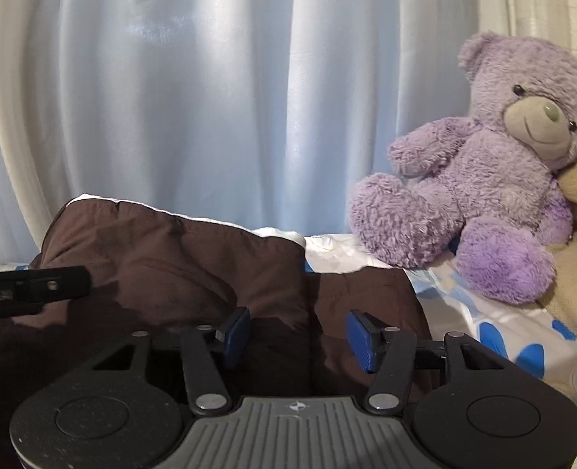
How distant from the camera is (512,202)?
233mm

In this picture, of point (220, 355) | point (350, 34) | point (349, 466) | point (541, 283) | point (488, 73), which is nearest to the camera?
point (349, 466)

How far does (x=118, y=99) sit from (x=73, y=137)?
93 millimetres

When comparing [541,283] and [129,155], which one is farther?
[129,155]

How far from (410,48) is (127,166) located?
1.416ft

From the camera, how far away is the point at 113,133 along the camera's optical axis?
0.343 m

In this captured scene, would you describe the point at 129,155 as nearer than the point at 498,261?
No

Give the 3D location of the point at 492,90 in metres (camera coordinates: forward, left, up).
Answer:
(0.229, -0.216, 0.157)

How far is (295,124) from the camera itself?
0.357 m

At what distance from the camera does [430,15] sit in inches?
11.64

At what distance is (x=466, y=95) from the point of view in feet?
1.197

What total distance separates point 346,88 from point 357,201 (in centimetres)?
16.8

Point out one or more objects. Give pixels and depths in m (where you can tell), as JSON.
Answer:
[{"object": "jacket", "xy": [176, 264]}, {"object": "teddy bear", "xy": [482, 177], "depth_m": 0.263}, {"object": "flowered sheet", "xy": [510, 334], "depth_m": 0.182}, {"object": "curtain", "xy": [215, 99], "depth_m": 0.347}]

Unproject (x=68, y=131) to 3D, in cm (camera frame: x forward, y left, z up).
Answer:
(32.1, 32.3, 15.3)

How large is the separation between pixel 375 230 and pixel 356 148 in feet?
0.489

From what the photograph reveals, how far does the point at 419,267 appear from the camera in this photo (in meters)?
0.272

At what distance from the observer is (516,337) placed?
177mm

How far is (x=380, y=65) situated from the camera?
33.1 cm
